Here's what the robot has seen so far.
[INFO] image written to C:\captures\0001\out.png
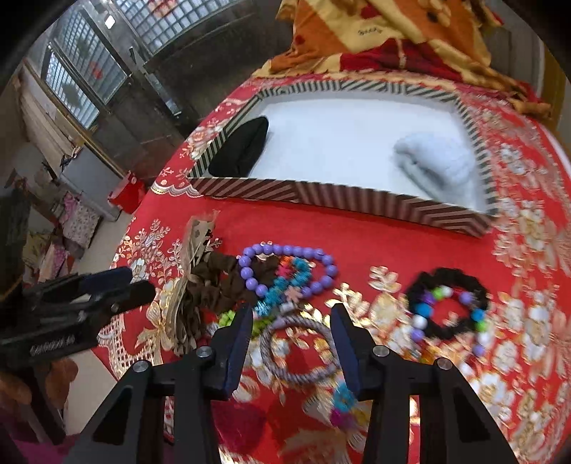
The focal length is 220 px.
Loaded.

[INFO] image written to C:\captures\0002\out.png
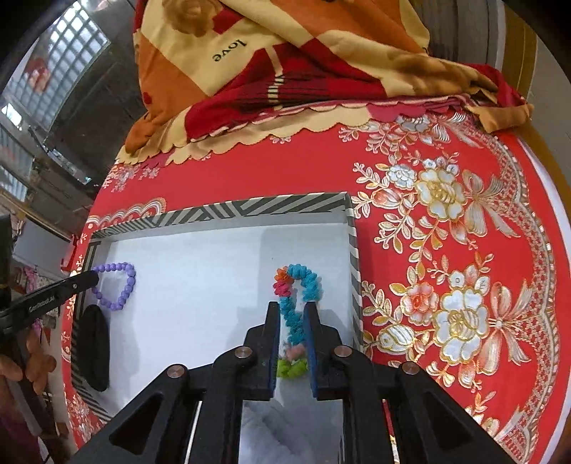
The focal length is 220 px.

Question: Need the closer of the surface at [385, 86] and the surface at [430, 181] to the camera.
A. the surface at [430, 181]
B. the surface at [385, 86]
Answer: A

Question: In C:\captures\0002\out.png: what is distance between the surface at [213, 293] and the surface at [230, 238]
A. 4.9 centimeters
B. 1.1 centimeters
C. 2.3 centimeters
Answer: A

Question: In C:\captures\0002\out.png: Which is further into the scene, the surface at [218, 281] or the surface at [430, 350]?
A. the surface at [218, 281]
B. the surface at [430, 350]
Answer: A

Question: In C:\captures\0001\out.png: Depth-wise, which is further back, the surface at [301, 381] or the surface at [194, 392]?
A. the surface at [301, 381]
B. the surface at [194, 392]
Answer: A

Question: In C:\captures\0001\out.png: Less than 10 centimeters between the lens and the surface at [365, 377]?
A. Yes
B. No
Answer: A

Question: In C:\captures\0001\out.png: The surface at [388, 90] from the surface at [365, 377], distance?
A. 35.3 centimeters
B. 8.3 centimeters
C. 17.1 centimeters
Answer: A

